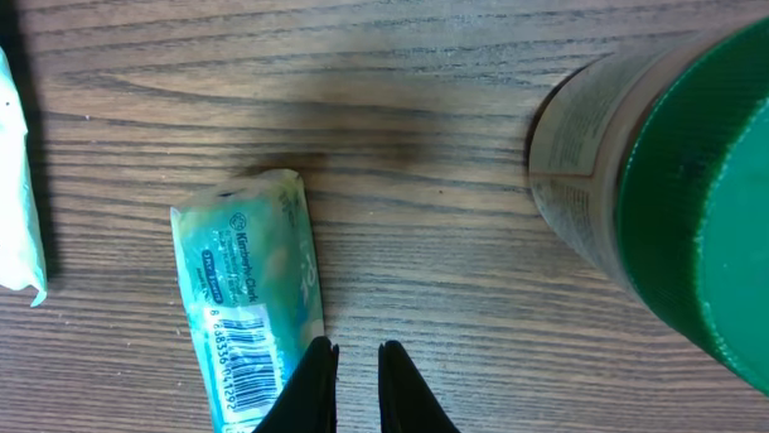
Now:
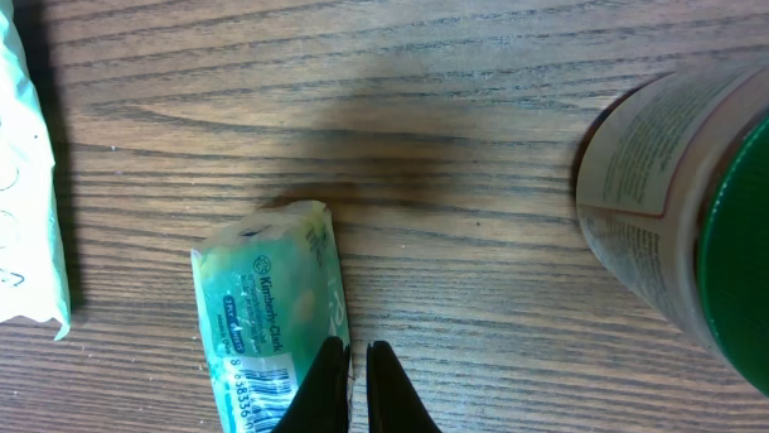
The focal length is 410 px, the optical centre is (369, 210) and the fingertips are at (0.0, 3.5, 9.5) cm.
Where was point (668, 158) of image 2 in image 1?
[599, 125]
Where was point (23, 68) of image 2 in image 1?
out of view
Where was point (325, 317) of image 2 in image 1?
[298, 275]
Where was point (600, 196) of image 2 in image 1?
[547, 163]
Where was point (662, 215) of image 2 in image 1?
[592, 174]
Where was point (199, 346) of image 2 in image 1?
[177, 311]
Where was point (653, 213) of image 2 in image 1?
[585, 174]
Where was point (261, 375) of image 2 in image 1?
[238, 324]
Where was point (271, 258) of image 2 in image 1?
[247, 215]
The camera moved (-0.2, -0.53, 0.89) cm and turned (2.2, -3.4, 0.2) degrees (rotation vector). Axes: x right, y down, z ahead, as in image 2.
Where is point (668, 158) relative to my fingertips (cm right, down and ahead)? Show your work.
Match in image 1: (599, 125)
Lens distortion: small
With the camera's turn undone = (599, 125) rotated by (-2.2, 3.4, -0.2) degrees = (630, 138)
Disparity in x = 630 - 668 = -38 px
Pixels from centre = 630 - 369 = 261 px
Depth = (focal length × move right - pixels from centre × move ahead) / disparity = (410 × (-0.2) - 261 × 0.89) / (-38) = (-82 - 232.29) / (-38) = -314.29 / (-38) = 8.3 cm
Right of the camera = (x - centre x) × depth / focal length = (668 - 369) × 8.3 / 410 = 6.1 cm
Down from the camera = (y - centre y) × depth / focal length = (158 - 210) × 8.3 / 410 = -1.1 cm
Offset = (right, down, depth) - fingertips = (6.1, -1.1, 8.3) - (0.0, 3.5, 9.5) = (6.1, -4.6, -1.2) cm
Between the fingers? no
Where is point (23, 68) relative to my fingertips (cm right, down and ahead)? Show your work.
Match in image 1: out of view, so can't triangulate
Depth ≈ 12.8 cm
Right of the camera ≈ -11.0 cm
Down from the camera ≈ -4.5 cm
Offset = (right, down, depth) - fingertips = (-11.0, -4.5, 12.8) - (0.0, 3.5, 9.5) = (-11.0, -8.0, 3.3) cm
Between the fingers? no
